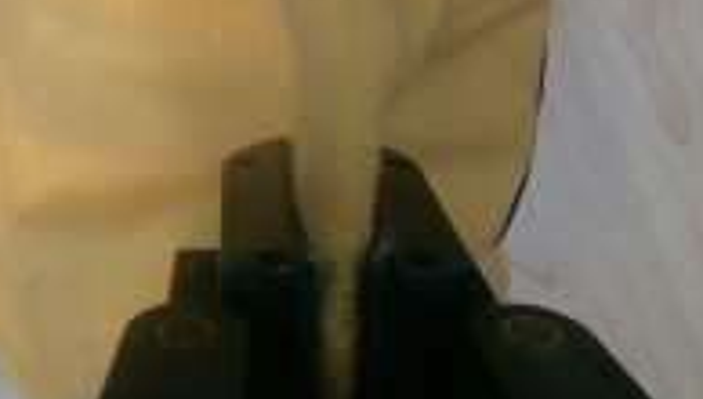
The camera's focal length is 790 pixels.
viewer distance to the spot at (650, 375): 29.1 centimeters
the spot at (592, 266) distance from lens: 27.4 centimeters
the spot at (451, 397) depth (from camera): 8.2 centimeters
